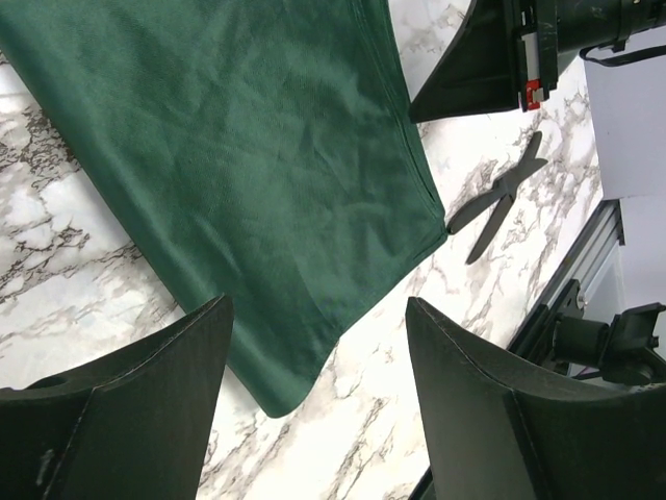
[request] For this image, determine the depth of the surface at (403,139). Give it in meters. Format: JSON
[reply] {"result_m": 0.341}
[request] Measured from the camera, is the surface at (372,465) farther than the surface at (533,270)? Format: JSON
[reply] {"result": false}
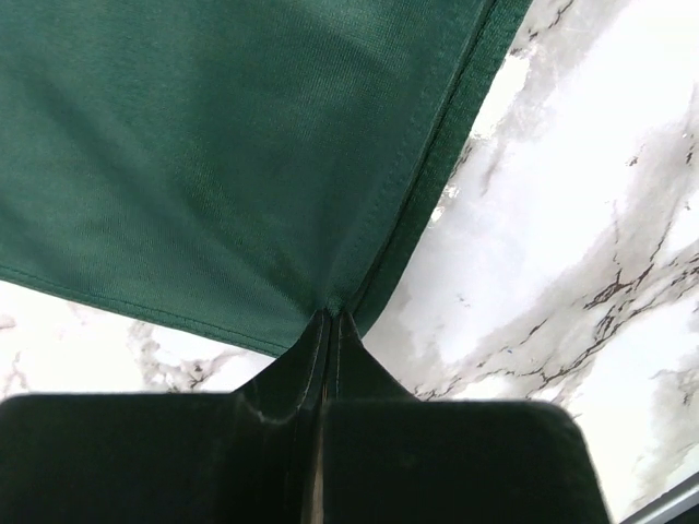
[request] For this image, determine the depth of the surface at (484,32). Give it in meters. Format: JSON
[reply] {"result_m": 0.106}
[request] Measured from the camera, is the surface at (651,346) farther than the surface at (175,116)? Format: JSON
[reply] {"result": true}
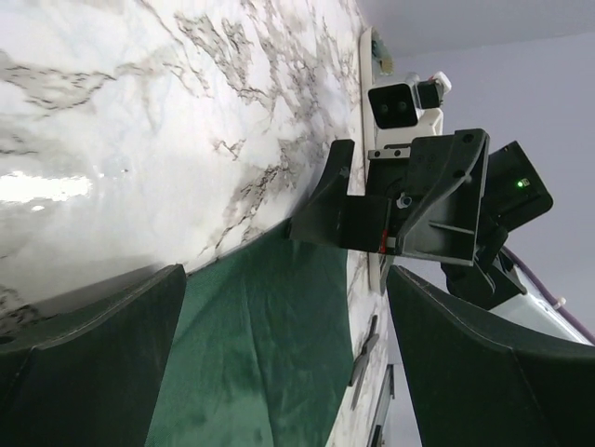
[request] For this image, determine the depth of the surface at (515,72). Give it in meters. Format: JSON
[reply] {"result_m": 0.747}
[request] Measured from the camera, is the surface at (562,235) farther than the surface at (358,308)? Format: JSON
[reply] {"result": true}
